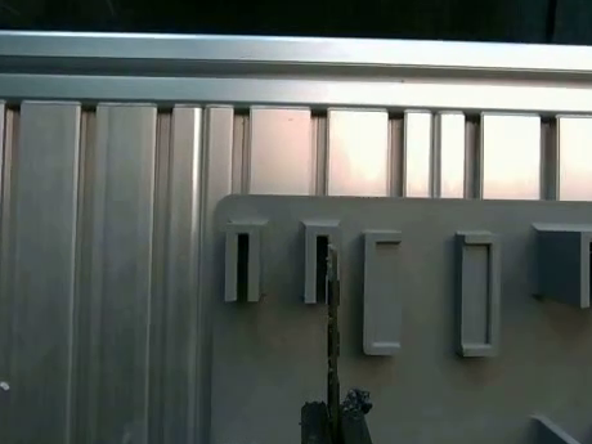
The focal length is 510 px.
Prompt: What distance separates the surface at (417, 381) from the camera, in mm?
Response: roughly 253 mm

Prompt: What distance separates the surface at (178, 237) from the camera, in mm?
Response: roughly 260 mm

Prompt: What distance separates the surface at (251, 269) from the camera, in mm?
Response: roughly 237 mm

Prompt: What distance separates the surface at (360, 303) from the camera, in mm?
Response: roughly 252 mm

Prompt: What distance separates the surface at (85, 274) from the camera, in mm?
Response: roughly 259 mm

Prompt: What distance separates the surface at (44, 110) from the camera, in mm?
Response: roughly 260 mm

